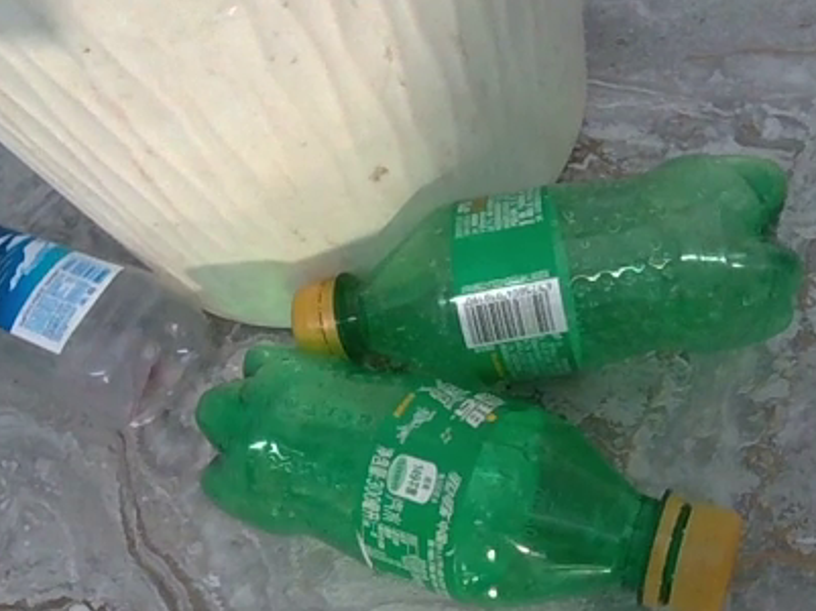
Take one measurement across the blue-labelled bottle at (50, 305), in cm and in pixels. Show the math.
Real size ≈ 5.3 cm
Edges: (15, 375), (78, 252)
Size in the image = √((78 - 15)² + (375 - 252)²) = 138 px
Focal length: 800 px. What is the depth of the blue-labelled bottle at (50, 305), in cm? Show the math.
Depth = focal length · real size / size in the image = 800 · 5.3 / 138 = 30.7 cm
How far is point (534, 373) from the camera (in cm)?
25.3
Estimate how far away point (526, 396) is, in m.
0.280
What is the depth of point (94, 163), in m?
0.237
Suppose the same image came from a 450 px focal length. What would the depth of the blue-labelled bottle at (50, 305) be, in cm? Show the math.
Depth = focal length · real size / size in the image = 450 · 5.3 / 138 = 17.3 cm
